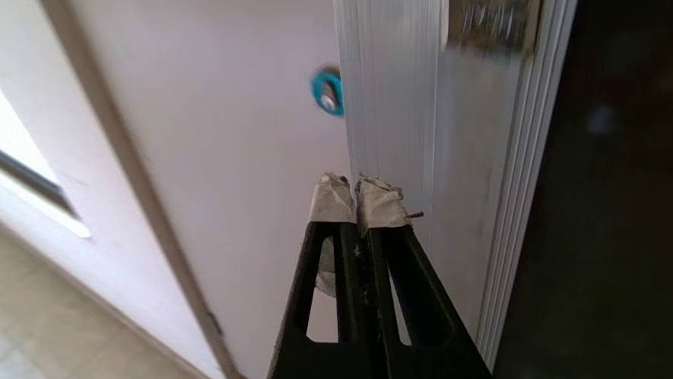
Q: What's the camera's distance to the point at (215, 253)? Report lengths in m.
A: 0.861 m.
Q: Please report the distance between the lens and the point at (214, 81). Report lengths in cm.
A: Its depth is about 56.1 cm.
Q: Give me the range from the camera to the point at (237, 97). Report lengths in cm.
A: Depth: 55.4 cm.
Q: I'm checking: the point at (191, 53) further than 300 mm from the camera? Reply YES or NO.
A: YES.
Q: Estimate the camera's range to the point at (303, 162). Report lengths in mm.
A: 557 mm.
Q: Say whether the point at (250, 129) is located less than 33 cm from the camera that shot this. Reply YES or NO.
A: NO.
